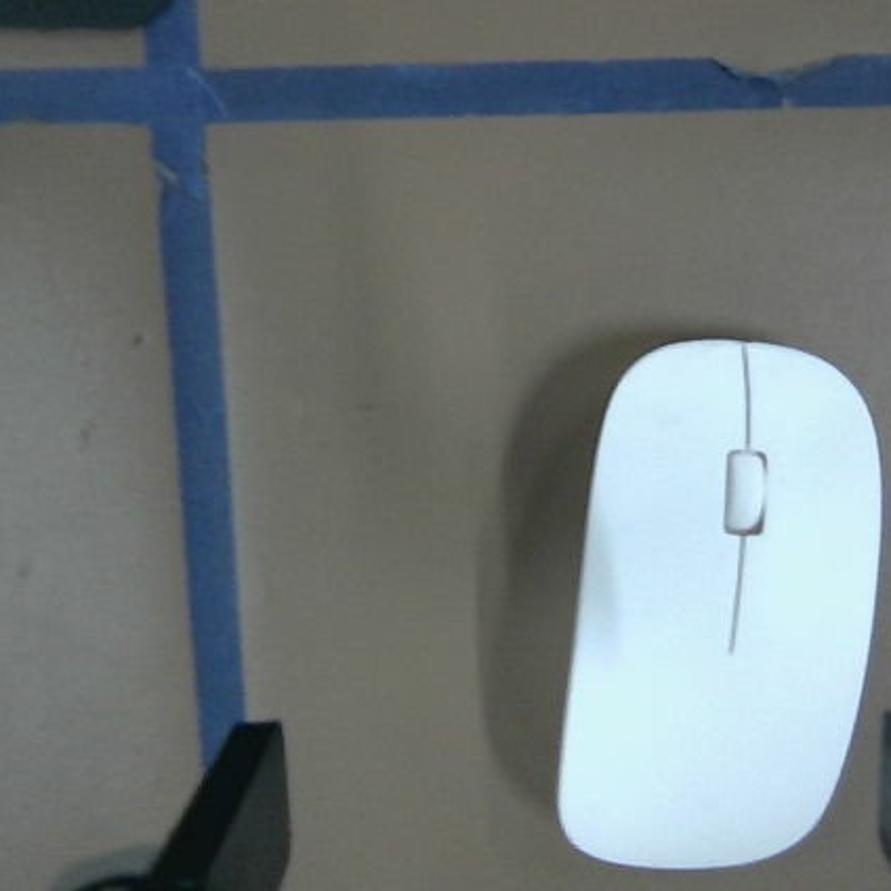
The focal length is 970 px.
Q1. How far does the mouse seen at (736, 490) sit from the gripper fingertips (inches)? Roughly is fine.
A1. Roughly 2in.

